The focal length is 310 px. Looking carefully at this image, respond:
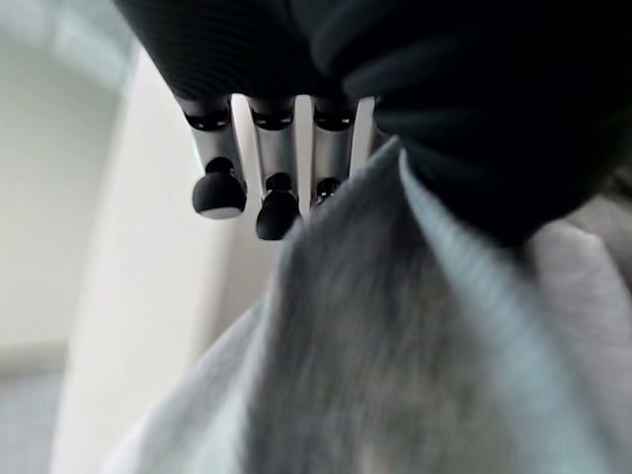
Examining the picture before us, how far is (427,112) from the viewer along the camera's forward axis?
0.070 m

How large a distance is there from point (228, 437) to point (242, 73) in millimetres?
91

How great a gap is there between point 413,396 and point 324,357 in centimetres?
3.5

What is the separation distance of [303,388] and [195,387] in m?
0.034

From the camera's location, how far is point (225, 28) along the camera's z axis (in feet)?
0.248

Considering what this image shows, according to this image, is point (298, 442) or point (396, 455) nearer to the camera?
point (298, 442)

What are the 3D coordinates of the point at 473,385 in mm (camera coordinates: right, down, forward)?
(42, 37, 87)

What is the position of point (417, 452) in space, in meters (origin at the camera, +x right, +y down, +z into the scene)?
(0.031, 0.064, 0.101)

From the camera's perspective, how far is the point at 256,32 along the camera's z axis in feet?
0.250

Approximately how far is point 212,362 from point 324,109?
11.2 centimetres

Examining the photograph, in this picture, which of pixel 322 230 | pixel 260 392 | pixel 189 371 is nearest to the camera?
pixel 260 392

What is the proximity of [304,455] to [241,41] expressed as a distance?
9.9 centimetres

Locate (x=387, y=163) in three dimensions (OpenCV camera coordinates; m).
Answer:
(0.016, -0.023, 0.077)

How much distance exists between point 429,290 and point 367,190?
1.19 inches

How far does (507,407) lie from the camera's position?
0.257 feet

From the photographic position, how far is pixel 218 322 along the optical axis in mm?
162

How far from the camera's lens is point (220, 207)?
118mm

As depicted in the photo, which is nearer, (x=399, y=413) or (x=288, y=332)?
(x=288, y=332)

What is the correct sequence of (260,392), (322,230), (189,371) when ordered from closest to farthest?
1. (260,392)
2. (322,230)
3. (189,371)

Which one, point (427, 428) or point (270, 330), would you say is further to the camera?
point (427, 428)

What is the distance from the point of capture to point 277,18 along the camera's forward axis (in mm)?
64

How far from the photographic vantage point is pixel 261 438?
61mm

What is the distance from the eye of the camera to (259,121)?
11.7 cm
